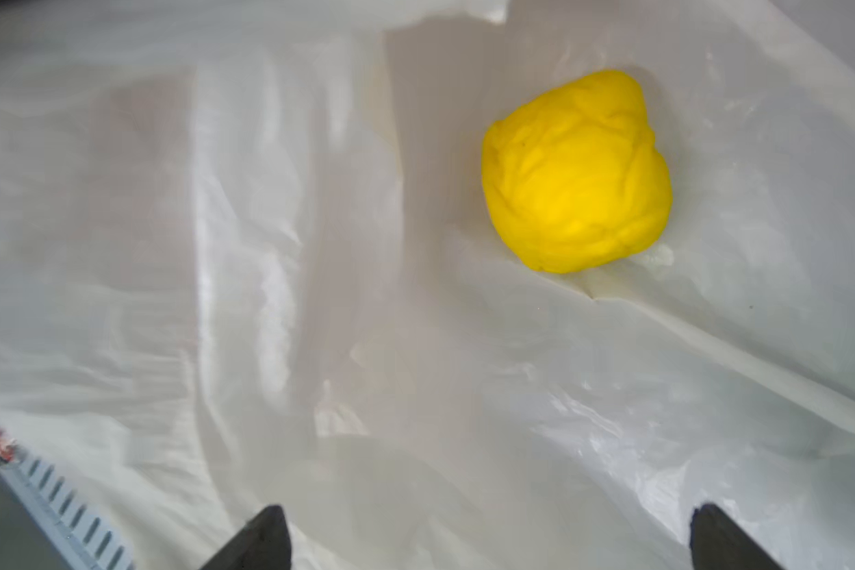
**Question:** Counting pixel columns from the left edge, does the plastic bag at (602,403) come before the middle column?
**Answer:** No.

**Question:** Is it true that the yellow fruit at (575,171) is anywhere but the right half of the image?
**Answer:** No.

